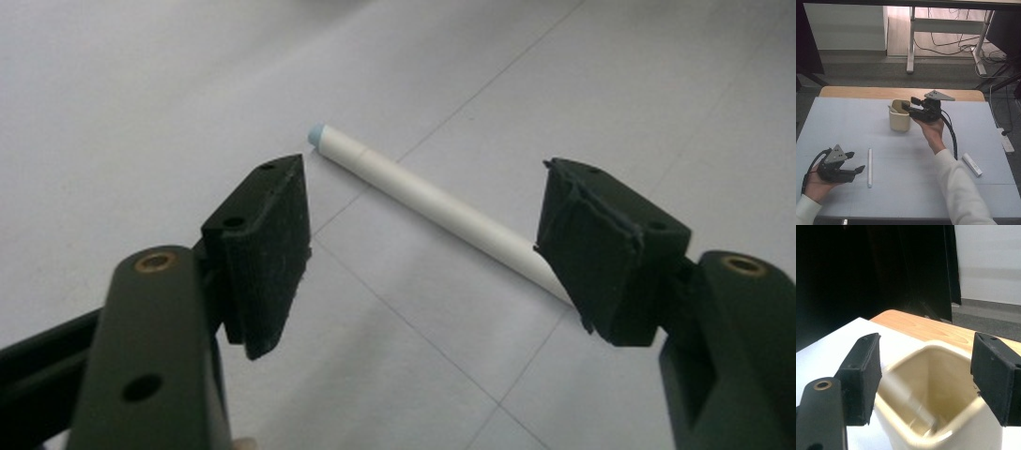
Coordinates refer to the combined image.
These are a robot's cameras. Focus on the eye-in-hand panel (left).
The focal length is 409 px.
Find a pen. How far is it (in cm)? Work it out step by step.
Location: (432, 201)
Endpoints: (437, 224), (452, 198)
Span in the image = sqrt((452 - 437)^2 + (224 - 198)^2) = 30 px
Actual span ≈ 1.2 cm
Distance = focal length * actual span / span in the image = 409 * 1.2 / 30 = 16.4 cm
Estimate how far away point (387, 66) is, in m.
0.21
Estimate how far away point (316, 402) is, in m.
0.13
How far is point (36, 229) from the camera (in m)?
0.17
